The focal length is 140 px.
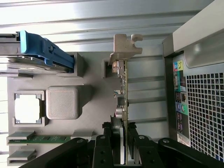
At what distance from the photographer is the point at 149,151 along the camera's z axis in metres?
0.086

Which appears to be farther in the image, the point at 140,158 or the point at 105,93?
the point at 105,93

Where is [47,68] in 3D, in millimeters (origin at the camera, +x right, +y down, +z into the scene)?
(-73, -20, 159)

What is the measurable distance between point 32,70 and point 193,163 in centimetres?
20.0

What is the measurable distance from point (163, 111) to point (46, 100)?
8.46 inches

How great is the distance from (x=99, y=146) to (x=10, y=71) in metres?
0.183

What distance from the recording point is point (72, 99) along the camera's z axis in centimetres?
11.6

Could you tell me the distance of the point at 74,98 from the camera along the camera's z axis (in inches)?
4.59

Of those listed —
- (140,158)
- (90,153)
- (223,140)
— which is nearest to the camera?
(140,158)

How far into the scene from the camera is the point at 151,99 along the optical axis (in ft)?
0.861

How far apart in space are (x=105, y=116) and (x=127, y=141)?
12.8 centimetres

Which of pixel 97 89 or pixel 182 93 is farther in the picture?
pixel 97 89

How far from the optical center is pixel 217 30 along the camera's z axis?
0.122m

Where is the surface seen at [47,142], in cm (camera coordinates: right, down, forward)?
(-11.0, 9.6, 23.2)

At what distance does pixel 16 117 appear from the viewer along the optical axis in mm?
242

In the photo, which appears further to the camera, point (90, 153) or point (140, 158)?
point (90, 153)

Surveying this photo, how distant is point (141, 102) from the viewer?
0.263 m

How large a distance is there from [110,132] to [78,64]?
13.4 cm

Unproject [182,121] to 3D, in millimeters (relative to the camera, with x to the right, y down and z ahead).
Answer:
(117, 59, 225)

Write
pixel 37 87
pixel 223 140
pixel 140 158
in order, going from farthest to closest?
pixel 37 87 > pixel 223 140 > pixel 140 158

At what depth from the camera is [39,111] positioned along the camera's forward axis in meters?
0.242

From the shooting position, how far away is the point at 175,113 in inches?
9.68

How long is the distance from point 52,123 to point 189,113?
23.7 cm
